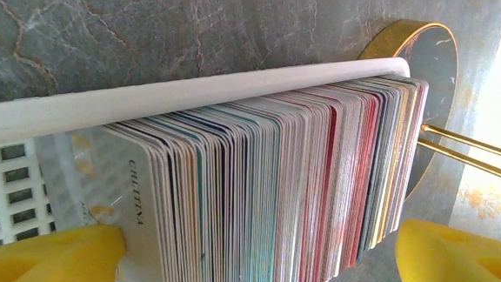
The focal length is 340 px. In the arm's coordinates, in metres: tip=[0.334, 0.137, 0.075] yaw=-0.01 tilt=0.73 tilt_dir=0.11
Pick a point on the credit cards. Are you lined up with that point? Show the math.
Credit cards: pixel (279, 189)
Where the gripper would land, going straight down: (245, 225)
Error right in the image ~ 0.014 m
Error up in the image ~ 0.006 m
Image right, in the arm's axes = (cos(yaw), sin(yaw)) = (cos(-0.01), sin(-0.01)) = (1.000, -0.010)
Image up, in the arm's axes = (-sin(yaw), cos(yaw)) = (0.010, 1.000)
Move = error right * image right + error up * image up = 0.014 * (1.000, -0.010) + 0.006 * (0.010, 1.000) = (0.014, 0.006) m
New position = tip + move = (0.334, 0.137) + (0.014, 0.006) = (0.348, 0.143) m
Length of the move = sqrt(0.014**2 + 0.006**2) = 0.015 m
Lined up (within 0.02 m)? 0.015 < 0.02, so yes
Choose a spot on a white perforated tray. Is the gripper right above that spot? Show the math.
White perforated tray: pixel (149, 100)
Where the gripper would land, going straight down: (245, 225)
Error right in the image ~ -0.017 m
Error up in the image ~ 0.038 m
Image right, in the arm's axes = (cos(yaw), sin(yaw)) = (cos(-0.01), sin(-0.01)) = (1.000, -0.010)
Image up, in the arm's axes = (-sin(yaw), cos(yaw)) = (0.010, 1.000)
Move = error right * image right + error up * image up = -0.017 * (1.000, -0.010) + 0.038 * (0.010, 1.000) = (-0.017, 0.038) m
New position = tip + move = (0.334, 0.137) + (-0.017, 0.038) = (0.317, 0.175) m
Length of the move = sqrt((-0.017)**2 + 0.038**2) = 0.042 m
Lined up (within 0.02 m)? 0.042 >= 0.02, so no
